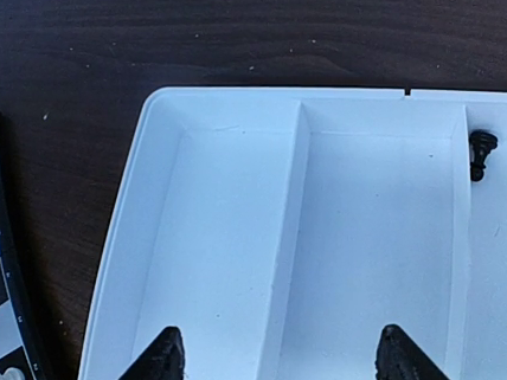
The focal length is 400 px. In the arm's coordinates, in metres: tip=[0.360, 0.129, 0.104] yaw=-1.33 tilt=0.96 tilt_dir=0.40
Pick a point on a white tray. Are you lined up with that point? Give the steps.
White tray: pixel (288, 221)
Going straight down, the gripper lands at: (325, 345)
Offset right in the image ≈ -0.012 m
Offset up in the image ≈ 0.059 m
Image right, in the arm's axes = (cos(yaw), sin(yaw)) = (cos(-1.33), sin(-1.33)) = (0.238, -0.971)
Image up, in the arm's axes = (-sin(yaw), cos(yaw)) = (0.971, 0.238)
Move = offset right × image right + offset up × image up = -0.012 × (0.238, -0.971) + 0.059 × (0.971, 0.238) = (0.054, 0.026) m
Goal = tip + move = (0.360, 0.129) + (0.054, 0.026) = (0.414, 0.155) m
Length of the move = √(0.054² + 0.026²) = 0.060 m
Lined up (within 0.02 m)? 0.060 ≥ 0.02, so no
